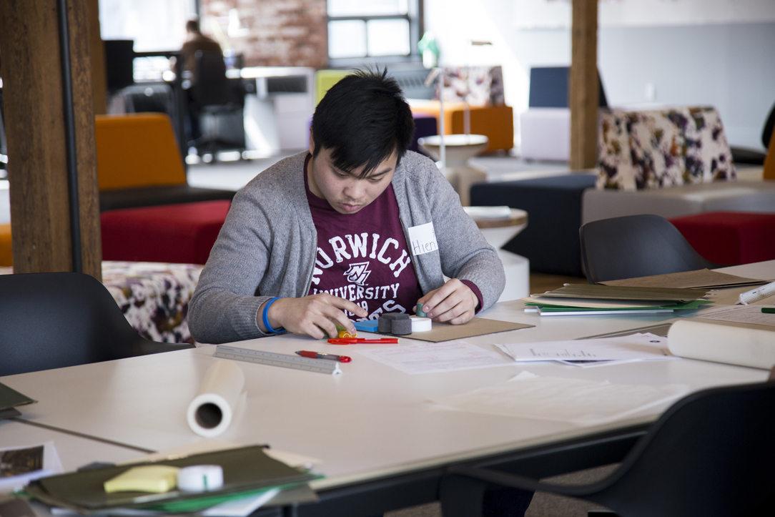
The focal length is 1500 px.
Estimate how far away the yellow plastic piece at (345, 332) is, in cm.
310.5
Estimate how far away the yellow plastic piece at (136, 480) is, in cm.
225.6
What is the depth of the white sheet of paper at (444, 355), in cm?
293.0
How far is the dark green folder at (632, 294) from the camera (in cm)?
337.3
